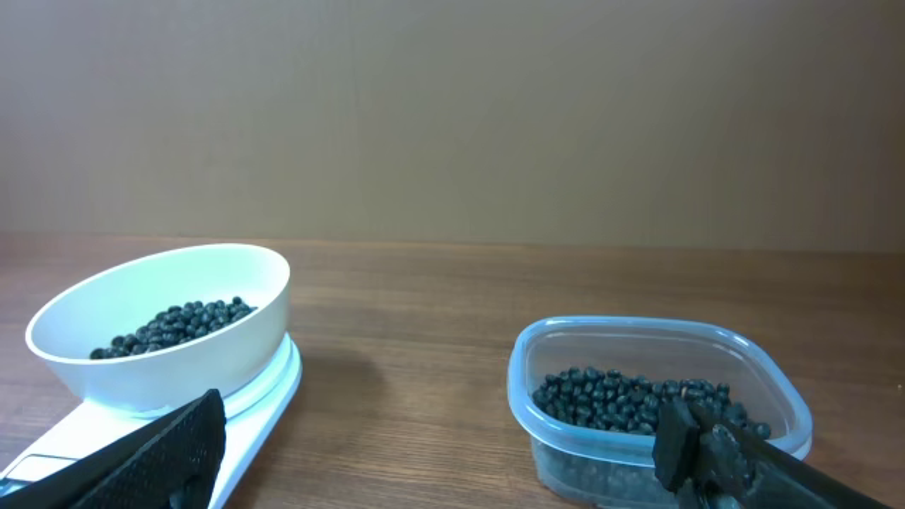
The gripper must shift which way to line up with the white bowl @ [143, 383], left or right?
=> left
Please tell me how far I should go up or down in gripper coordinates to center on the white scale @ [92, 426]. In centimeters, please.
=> 17.4 down
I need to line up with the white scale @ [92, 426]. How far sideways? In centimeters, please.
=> 25.3 to the left
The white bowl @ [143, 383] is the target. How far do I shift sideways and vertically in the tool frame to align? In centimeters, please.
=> 18.3 to the left; 11.3 down
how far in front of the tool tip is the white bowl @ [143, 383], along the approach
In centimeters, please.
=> 14.2
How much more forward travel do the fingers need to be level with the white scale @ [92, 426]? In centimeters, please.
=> 16.8
